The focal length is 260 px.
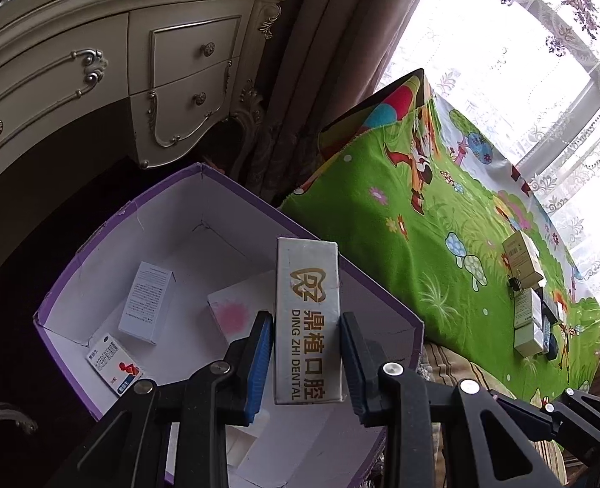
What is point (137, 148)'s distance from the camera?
1.302 ft

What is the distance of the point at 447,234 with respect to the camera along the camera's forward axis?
0.343 m

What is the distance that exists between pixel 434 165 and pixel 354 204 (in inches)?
11.53

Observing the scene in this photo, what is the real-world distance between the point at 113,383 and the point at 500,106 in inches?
39.09

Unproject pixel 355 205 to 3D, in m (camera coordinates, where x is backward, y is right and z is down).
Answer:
(-0.268, 0.058, -0.041)

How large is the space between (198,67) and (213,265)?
1.188 feet

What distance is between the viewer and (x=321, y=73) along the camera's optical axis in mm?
544

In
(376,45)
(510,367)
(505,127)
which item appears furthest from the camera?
(505,127)

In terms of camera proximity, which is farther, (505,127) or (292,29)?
(505,127)

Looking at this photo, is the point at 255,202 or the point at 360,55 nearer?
the point at 255,202

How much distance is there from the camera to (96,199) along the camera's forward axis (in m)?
0.776

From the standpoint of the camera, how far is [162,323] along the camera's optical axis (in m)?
0.259

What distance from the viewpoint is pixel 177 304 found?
0.938 feet

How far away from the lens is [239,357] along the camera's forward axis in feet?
0.282

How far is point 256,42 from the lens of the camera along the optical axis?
0.449 meters

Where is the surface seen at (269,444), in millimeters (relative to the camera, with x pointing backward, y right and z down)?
(-230, -36, 224)

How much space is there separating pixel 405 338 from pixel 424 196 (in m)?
0.228

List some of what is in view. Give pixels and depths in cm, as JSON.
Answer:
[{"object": "dental box", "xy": [308, 321], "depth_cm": 11.5}, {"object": "purple bin", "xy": [139, 211], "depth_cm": 22.6}]
